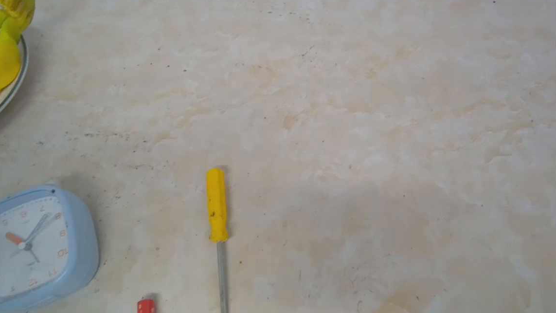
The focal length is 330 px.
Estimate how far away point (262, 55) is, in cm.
39.8
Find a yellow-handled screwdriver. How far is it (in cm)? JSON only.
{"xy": [218, 206], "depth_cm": 30.1}
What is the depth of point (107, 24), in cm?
43.2
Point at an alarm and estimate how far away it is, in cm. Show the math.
Location: (30, 249)
Edges: (10, 196), (46, 304)
Span in pixels = sqrt((46 - 10)**2 + (304 - 196)**2) = 114 px
Real span ~ 9.5 cm
Distance = focal length * real span / span in pixels = 330 * 9.5 / 114 = 27.5 cm
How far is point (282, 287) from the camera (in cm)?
28.5
